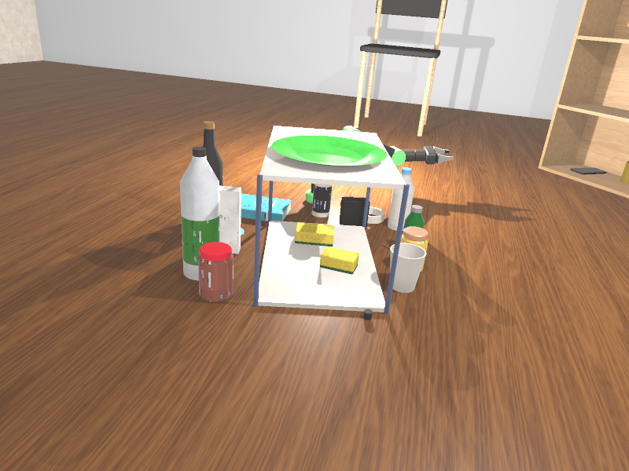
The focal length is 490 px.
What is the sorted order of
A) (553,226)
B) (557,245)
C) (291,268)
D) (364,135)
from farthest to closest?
(553,226) → (557,245) → (364,135) → (291,268)

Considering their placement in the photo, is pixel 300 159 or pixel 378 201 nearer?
pixel 300 159

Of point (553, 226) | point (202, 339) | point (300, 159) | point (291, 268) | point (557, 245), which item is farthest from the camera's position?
point (553, 226)

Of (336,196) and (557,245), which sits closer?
(557,245)

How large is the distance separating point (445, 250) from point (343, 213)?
32.3 centimetres

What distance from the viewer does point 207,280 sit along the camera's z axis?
3.473 ft

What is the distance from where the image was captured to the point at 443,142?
2.744 meters

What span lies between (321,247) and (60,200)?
860 mm

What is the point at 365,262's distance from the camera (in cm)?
129.6

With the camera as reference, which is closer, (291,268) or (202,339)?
(202,339)

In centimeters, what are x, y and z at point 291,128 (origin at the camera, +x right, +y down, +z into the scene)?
(-6.5, -30.1, 137.1)

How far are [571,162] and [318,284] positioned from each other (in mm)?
1893

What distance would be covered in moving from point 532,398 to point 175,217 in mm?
1088

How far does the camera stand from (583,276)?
1.340 metres

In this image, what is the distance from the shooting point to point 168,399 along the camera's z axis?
0.810 m

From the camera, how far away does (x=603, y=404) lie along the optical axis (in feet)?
2.880

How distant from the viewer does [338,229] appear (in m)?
1.483

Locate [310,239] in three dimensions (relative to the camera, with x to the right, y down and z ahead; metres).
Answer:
(-0.010, 0.012, 1.363)

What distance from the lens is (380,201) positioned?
5.819 feet

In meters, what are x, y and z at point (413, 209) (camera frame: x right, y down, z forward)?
(0.273, -0.072, 1.342)

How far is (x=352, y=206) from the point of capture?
1504 mm

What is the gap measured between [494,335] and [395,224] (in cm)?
55.6

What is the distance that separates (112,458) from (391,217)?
105.8cm
